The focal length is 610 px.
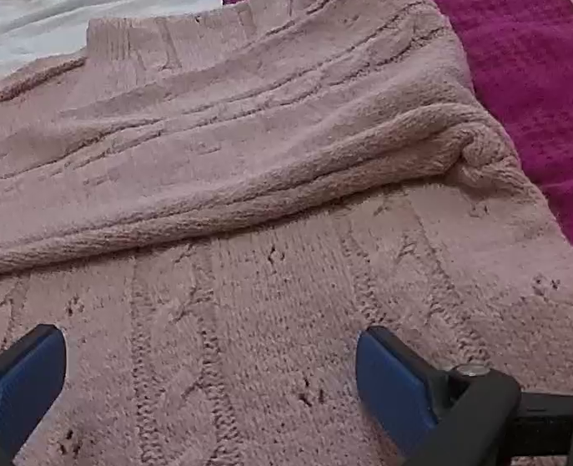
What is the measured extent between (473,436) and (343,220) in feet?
0.434

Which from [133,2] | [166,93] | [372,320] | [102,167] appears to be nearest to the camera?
[372,320]

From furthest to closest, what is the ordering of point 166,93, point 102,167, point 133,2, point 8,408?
1. point 133,2
2. point 166,93
3. point 102,167
4. point 8,408

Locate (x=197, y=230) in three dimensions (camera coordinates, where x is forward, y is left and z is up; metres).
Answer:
(0.209, 0.030, 0.001)

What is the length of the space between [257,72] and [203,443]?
0.189 meters

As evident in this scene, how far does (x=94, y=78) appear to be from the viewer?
337 millimetres

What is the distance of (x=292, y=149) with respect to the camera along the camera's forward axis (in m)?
0.230

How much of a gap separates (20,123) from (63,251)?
155 millimetres

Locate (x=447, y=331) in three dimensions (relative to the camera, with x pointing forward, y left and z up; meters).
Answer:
(0.164, -0.044, -0.027)

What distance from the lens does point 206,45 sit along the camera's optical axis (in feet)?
1.100

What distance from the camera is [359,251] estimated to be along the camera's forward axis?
192 millimetres

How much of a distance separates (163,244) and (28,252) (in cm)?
5.1

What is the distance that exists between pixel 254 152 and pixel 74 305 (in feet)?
0.295

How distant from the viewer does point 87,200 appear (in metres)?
0.238

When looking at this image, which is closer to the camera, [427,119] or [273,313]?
[273,313]

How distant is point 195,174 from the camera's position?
0.236 m

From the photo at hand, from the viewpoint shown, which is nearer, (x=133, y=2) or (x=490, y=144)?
(x=490, y=144)

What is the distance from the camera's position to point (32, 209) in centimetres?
24.4

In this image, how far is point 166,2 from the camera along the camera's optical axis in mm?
411

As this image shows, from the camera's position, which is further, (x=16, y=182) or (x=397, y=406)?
(x=16, y=182)

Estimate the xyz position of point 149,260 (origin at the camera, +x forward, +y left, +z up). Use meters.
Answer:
(0.209, 0.046, -0.009)

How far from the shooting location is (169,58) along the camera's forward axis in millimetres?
336

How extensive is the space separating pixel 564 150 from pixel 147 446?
16.7cm
